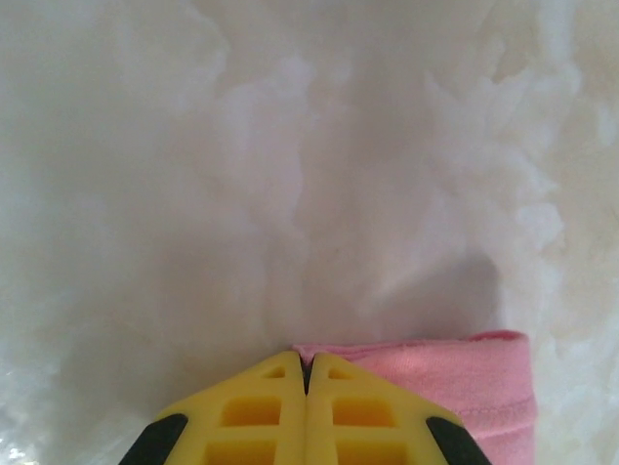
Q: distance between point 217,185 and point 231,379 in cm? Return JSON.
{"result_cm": 4.0}
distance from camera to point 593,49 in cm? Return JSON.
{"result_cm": 11.9}
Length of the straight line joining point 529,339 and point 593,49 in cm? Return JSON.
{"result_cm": 9.3}
